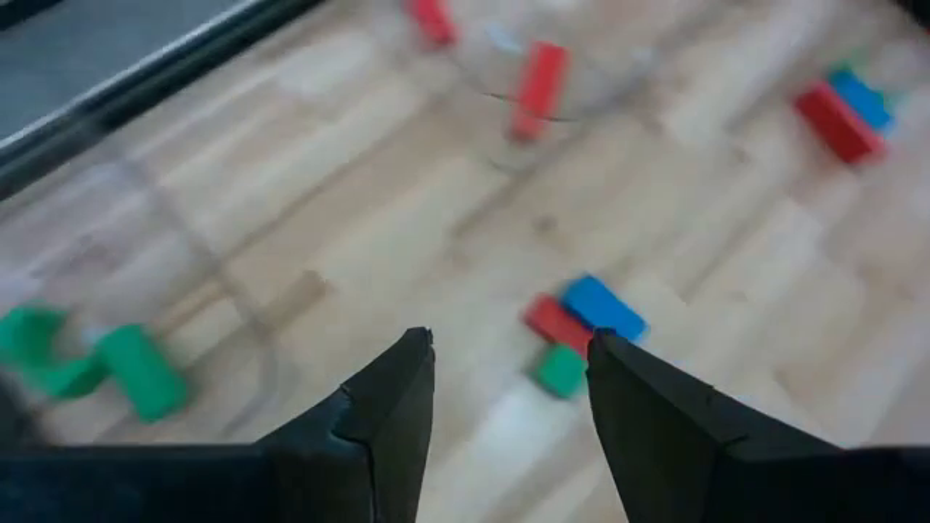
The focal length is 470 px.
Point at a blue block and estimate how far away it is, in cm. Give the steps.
Position in the image: (589, 299)
Endpoints: (571, 283), (635, 341)
Size in the image = sqrt((635 - 571)^2 + (341 - 283)^2) = 86 px
Physical size: about 6.3 cm
Depth = focal length * physical size / size in the image = 470 * 6.3 / 86 = 34.4 cm
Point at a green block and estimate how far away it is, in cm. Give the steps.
Position in the image: (560, 372)
Endpoints: (549, 391), (576, 354)
Size in the image = sqrt((576 - 549)^2 + (391 - 354)^2) = 46 px
Physical size: about 3.3 cm
Depth = focal length * physical size / size in the image = 470 * 3.3 / 46 = 33.7 cm
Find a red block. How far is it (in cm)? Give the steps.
Position in the image: (844, 131)
Endpoints: (807, 93), (870, 157)
Size in the image = sqrt((870 - 807)^2 + (157 - 93)^2) = 90 px
Physical size: about 8.0 cm
Depth = focal length * physical size / size in the image = 470 * 8.0 / 90 = 41.8 cm
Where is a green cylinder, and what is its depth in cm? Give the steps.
Position in the image: (150, 379)
Endpoints: (115, 330), (171, 411)
Size in the image = sqrt((171 - 115)^2 + (411 - 330)^2) = 98 px
Physical size: about 6.3 cm
Depth = focal length * physical size / size in the image = 470 * 6.3 / 98 = 30.2 cm
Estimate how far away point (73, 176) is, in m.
0.35
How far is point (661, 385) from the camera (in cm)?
7.5
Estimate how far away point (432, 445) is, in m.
0.34
